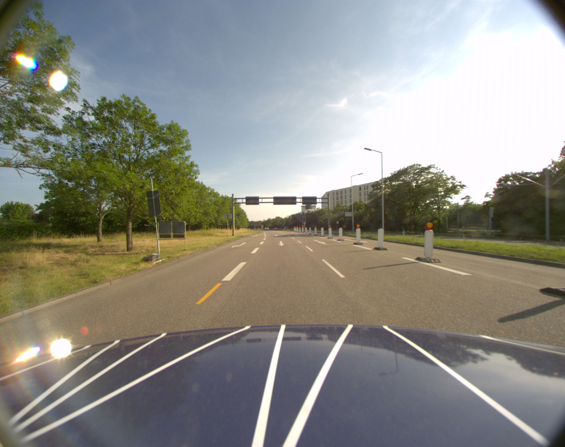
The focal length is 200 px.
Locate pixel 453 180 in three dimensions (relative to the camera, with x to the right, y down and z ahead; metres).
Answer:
(26.67, -7.04, 31.08)

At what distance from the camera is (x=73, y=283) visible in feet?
20.7

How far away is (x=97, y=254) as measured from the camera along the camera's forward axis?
12.5 metres

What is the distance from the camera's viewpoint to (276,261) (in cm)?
945

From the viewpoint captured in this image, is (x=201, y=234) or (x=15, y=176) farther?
(x=201, y=234)

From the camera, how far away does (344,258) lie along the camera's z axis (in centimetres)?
950

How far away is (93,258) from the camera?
447 inches

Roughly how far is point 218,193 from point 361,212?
37014mm

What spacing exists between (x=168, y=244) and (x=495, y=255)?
71.6 feet

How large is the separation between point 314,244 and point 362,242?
4.26 m

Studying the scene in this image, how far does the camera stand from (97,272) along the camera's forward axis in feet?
25.0

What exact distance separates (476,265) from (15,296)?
1414 cm

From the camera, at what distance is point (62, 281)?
6.69 metres

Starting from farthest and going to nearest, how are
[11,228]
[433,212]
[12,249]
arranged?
[433,212], [11,228], [12,249]

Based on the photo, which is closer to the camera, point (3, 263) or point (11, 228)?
point (3, 263)

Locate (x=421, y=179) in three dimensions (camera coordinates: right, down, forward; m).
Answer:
(25.96, -8.64, 37.33)

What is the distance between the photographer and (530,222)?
30835 mm

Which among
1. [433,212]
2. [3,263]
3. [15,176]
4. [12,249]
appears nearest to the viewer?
[15,176]

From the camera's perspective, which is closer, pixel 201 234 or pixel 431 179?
pixel 201 234

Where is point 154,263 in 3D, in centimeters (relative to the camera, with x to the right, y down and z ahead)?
(-570, 169, 879)

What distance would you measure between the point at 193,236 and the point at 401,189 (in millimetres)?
33967

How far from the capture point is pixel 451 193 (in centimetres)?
3286

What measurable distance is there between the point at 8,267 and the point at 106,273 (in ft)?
21.2
